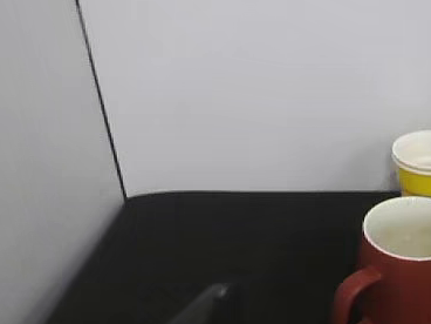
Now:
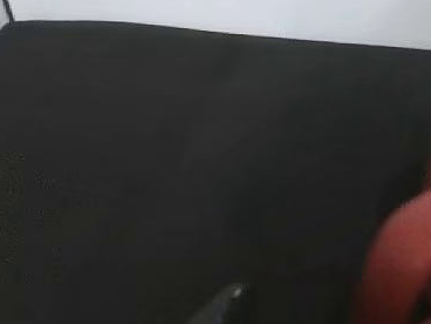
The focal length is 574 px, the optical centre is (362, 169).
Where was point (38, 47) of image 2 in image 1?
[152, 213]
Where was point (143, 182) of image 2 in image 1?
[233, 281]
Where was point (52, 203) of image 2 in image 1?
[196, 295]
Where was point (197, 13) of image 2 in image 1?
[233, 183]
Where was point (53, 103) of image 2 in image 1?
[175, 246]
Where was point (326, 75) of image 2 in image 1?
[309, 214]
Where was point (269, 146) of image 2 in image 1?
[287, 257]
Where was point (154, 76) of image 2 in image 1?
[220, 225]
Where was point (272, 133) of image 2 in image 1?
[287, 250]
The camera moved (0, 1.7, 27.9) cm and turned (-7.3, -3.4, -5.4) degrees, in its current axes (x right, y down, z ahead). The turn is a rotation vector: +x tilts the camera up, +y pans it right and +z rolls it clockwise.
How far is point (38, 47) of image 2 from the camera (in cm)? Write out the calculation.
Same point in image 1: (152, 213)
Lens distortion: small
With the camera's turn undone = (152, 213) rotated by (7.3, 3.4, 5.4) degrees = (190, 122)
Disparity in x = 190 - 38 = 152 px
Pixels from centre = 190 - 362 = -172 px
Depth = (focal length · move right - pixels from centre · move ahead) / disparity = (574 · 0 - (-172) · 27.9) / 152 = (0 - (-4798.8)) / 152 = 4798.8 / 152 = 31.6 cm
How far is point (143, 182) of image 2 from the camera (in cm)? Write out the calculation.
Same point in image 1: (233, 281)
Lens distortion: small
With the camera's turn undone = (233, 281) rotated by (7.3, 3.4, 5.4) degrees = (264, 195)
Disparity in x = 264 - 143 = 121 px
Pixels from centre = 264 - 362 = -98 px
Depth = (focal length · move right - pixels from centre · move ahead) / disparity = (574 · 0 - (-98) · 27.9) / 121 = (0 - (-2734.2)) / 121 = 2734.2 / 121 = 22.6 cm
